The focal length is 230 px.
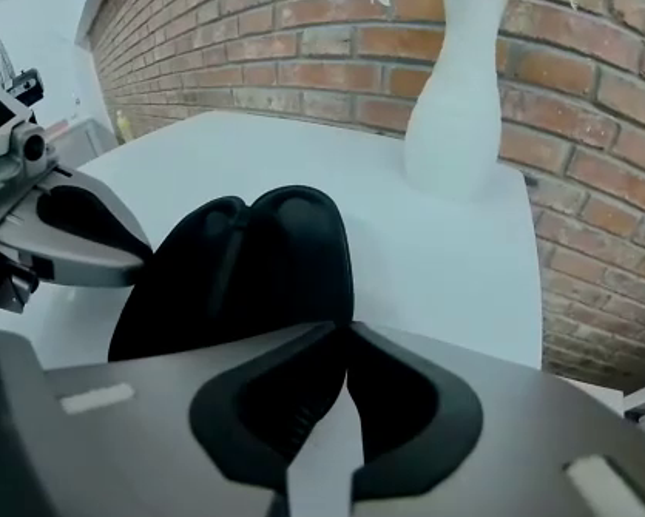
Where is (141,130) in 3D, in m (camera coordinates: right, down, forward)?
(-1.149, -0.724, 1.119)

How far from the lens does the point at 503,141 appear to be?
0.26m

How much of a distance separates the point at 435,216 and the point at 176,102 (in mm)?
989

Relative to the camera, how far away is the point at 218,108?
0.58m

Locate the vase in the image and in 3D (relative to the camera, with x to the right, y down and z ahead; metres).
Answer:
(454, 101), at (0.117, -0.137, 0.157)

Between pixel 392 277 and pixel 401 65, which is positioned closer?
pixel 392 277

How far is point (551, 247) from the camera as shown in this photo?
1.003 ft

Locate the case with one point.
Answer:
[252,266]

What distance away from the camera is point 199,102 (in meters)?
0.61

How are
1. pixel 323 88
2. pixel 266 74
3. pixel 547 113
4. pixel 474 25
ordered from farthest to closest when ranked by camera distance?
pixel 266 74 > pixel 323 88 > pixel 547 113 > pixel 474 25

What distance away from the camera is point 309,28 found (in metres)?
0.29

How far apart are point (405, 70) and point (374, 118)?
0.10 m

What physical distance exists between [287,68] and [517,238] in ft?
1.61

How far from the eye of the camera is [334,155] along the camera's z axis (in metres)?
0.32

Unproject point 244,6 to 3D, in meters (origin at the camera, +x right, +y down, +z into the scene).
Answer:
(-0.190, -0.526, 0.316)

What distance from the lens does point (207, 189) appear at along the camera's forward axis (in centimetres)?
27.5

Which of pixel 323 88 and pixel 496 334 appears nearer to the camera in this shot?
pixel 496 334

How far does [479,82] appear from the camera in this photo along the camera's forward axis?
13.8 cm
